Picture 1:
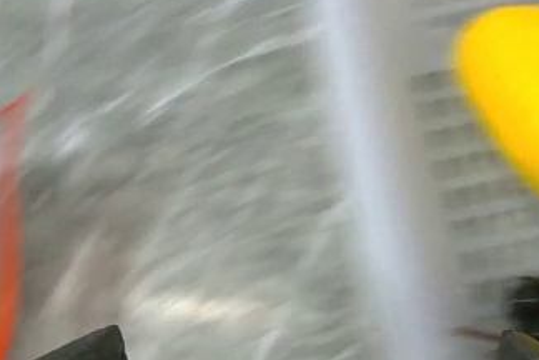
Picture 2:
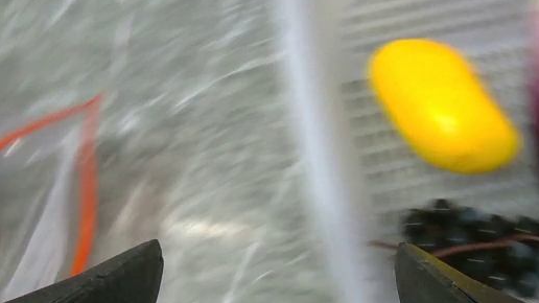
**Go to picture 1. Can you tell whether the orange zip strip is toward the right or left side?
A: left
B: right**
A

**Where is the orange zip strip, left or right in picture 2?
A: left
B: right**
A

